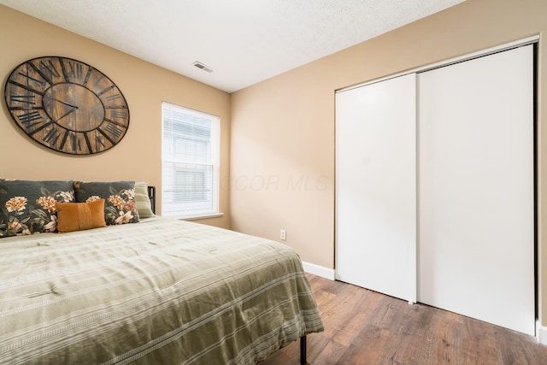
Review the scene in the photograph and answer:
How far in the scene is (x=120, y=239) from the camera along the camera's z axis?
1502mm

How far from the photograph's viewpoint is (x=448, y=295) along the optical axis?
1959 mm

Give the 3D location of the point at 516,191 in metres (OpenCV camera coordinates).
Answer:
(1.77, 0.07, 1.70)

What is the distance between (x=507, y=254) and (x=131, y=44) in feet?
12.6

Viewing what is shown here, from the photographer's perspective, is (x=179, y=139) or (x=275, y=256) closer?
(x=275, y=256)

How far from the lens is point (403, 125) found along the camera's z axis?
2143mm

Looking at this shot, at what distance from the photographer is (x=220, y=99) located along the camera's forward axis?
3615 millimetres

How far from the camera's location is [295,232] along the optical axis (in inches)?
116

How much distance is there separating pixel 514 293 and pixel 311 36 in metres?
2.70

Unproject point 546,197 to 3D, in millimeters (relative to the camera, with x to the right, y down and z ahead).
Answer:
(1808, 102, 1548)

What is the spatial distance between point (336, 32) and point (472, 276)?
2.43 m

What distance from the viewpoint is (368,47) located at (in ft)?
7.72

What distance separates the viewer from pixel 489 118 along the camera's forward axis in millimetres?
1796

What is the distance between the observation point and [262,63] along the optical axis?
2838 mm

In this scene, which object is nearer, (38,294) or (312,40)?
(38,294)

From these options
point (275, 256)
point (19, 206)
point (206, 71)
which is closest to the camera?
point (275, 256)

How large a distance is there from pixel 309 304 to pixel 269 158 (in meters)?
2.12

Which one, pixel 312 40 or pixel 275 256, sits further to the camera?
pixel 312 40

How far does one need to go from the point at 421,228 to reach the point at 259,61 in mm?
2480

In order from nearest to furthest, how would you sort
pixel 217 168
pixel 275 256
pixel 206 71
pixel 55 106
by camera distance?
pixel 275 256
pixel 55 106
pixel 206 71
pixel 217 168

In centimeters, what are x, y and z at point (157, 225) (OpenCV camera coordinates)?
(-98, 36, 197)

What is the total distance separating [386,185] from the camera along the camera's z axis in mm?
2244

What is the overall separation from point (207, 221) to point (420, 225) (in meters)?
2.66
